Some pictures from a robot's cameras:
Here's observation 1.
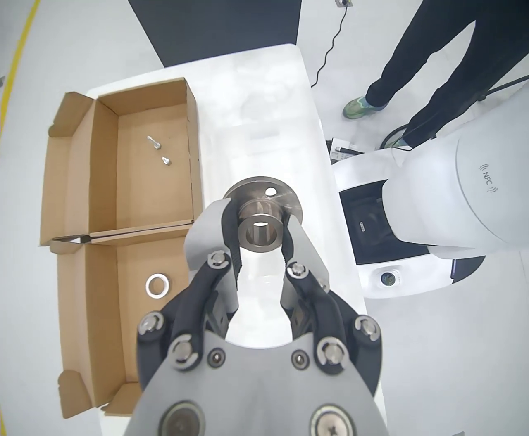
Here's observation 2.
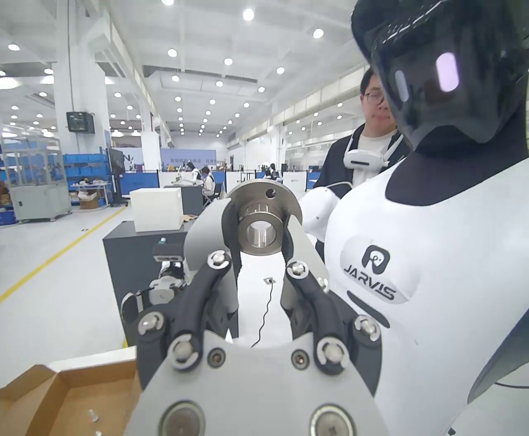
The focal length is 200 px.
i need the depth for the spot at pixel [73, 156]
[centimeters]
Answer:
476.5 centimetres.
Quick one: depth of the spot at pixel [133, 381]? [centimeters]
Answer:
53.3 centimetres.
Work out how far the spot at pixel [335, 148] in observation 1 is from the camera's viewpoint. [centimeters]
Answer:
109.4 centimetres.
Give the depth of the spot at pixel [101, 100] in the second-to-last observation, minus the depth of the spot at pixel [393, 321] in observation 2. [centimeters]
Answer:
21.2 centimetres.
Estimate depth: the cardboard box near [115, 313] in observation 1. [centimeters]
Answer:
39.8 centimetres.
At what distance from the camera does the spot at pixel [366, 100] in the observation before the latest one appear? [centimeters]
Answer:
113.3 centimetres.
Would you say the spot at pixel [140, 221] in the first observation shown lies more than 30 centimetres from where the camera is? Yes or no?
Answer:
Yes.
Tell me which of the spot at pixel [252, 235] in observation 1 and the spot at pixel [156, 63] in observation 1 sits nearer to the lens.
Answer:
The spot at pixel [252, 235] in observation 1.
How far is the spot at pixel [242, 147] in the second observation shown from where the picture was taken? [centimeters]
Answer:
769.8 centimetres.
